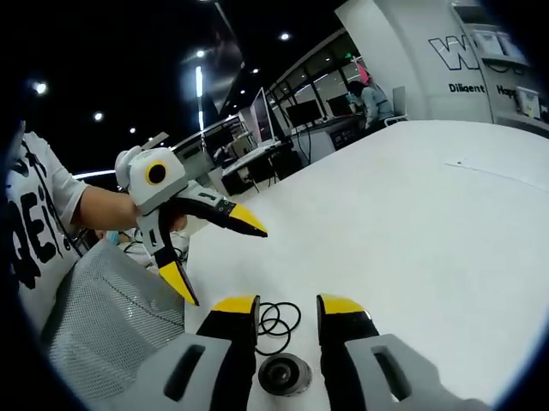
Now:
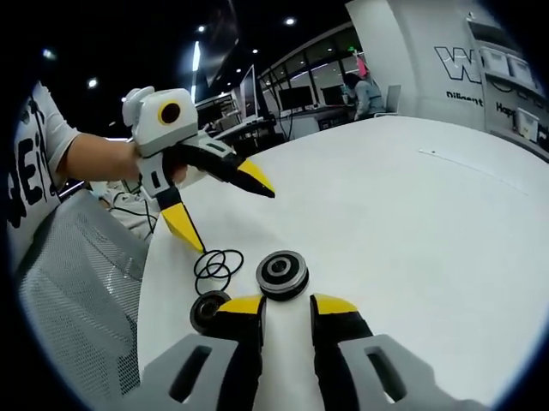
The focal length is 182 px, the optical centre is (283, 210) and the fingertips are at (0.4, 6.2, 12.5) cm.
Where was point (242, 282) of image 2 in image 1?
[304, 338]
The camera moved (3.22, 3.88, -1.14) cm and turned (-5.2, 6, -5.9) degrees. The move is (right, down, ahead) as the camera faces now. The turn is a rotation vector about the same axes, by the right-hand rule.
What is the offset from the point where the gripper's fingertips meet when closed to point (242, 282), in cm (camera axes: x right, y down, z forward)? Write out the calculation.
Same point in image 1: (304, 338)
Lens distortion: too large to triangulate
Depth by eye ≈ 15.9 cm
Right of the camera ≈ -3.8 cm
Down from the camera ≈ 6.8 cm
Offset = (right, down, depth) − fingertips = (-3.8, 6.8, 15.9) − (0.4, 6.2, 12.5) = (-4.2, 0.6, 3.4) cm
Is that point where the fingertips would close? no
